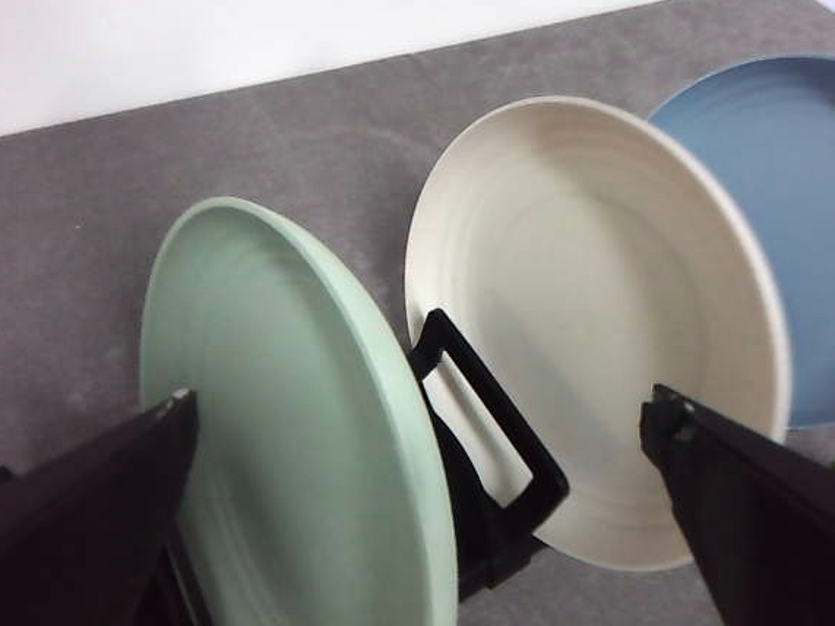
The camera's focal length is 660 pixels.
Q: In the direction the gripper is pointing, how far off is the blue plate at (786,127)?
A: Still 268 millimeters.
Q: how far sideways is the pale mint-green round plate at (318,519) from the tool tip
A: About 37 millimeters to the left, I think.
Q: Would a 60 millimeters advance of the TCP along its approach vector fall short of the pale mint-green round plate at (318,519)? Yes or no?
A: Yes
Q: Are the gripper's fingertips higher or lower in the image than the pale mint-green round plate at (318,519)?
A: In the image, the gripper's fingertips appear higher than the pale mint-green round plate at (318,519).
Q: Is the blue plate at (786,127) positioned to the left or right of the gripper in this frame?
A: Going by the photo, right.
